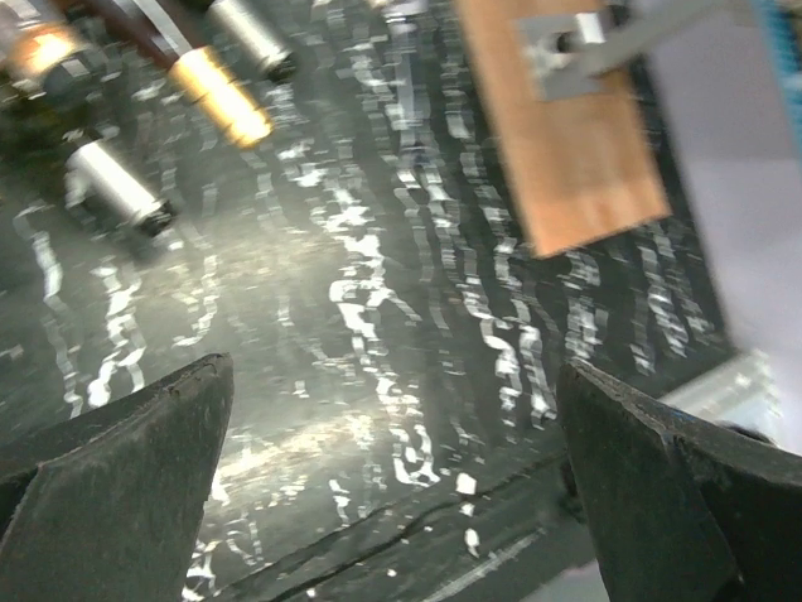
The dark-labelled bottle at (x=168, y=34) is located 28.3 cm from the end effector's fingertips.
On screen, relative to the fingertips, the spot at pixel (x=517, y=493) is lower.
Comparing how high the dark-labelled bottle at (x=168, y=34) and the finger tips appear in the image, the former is higher.
